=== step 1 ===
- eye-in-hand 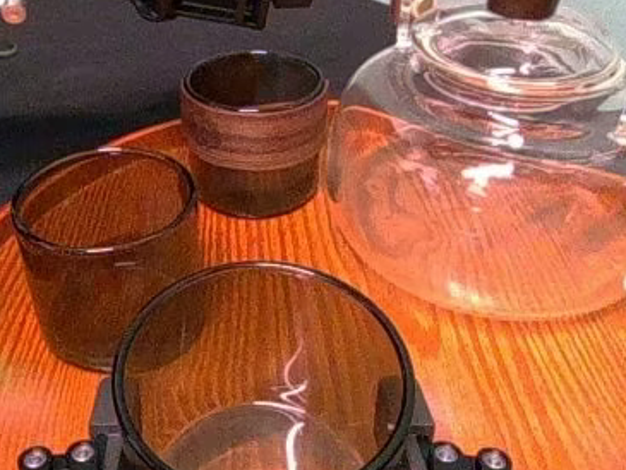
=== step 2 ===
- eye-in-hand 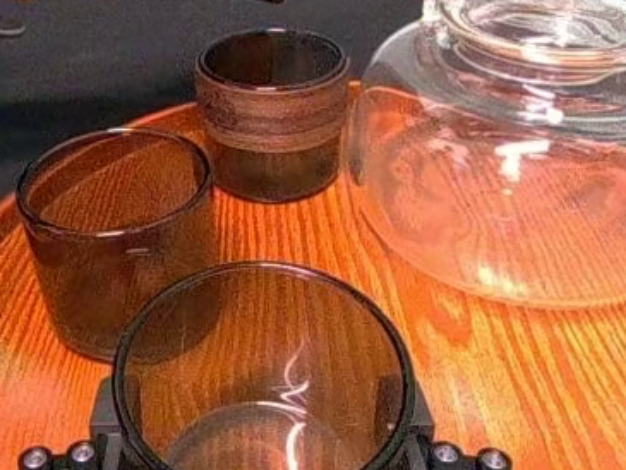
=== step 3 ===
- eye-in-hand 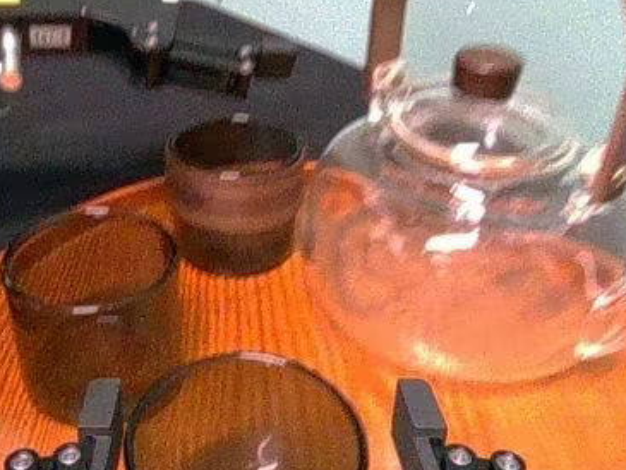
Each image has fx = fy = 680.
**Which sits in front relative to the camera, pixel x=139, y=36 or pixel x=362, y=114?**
Pixel x=139, y=36

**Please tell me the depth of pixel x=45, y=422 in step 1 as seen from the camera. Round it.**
About 23 cm

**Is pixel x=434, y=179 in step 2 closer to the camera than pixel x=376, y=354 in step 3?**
Yes

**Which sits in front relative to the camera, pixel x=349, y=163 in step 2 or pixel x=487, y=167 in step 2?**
Pixel x=487, y=167 in step 2

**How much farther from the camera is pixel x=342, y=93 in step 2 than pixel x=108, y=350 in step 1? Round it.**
5 cm

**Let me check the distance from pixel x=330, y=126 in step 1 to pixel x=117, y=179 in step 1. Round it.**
About 10 cm

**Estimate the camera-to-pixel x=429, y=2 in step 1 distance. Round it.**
About 29 cm

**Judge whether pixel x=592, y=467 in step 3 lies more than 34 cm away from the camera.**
No

